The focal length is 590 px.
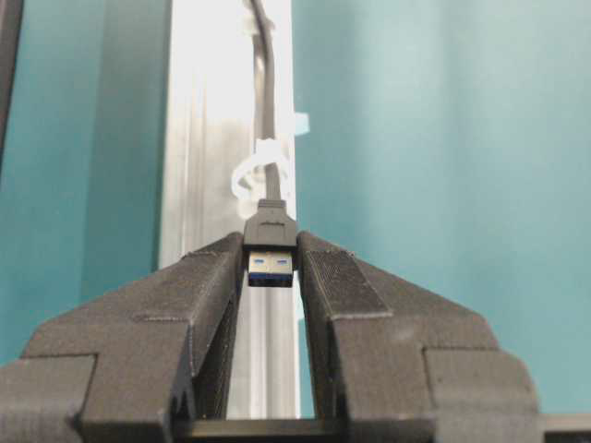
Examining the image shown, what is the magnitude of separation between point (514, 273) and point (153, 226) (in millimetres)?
175

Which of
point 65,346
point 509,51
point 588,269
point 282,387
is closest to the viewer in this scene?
point 65,346

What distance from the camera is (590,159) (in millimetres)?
297

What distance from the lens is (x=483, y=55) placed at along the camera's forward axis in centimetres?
31.9

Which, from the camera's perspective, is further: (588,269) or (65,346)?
(588,269)

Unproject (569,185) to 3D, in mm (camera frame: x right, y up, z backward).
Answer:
(142, 17, -293)

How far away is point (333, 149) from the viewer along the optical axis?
0.30m

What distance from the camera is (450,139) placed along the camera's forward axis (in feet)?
0.99

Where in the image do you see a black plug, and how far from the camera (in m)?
(271, 243), 0.161 m

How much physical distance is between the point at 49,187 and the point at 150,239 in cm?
5.9

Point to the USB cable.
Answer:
[267, 110]

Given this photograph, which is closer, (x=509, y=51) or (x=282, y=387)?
(x=282, y=387)

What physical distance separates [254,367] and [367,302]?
162 mm

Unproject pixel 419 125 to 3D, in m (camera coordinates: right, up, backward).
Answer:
(0.070, 0.048, -0.304)

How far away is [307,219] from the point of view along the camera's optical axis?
0.29m

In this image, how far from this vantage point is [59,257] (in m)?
0.28

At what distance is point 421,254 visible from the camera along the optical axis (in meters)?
0.28

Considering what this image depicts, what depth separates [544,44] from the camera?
0.32 m

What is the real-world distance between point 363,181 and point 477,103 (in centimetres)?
7.6
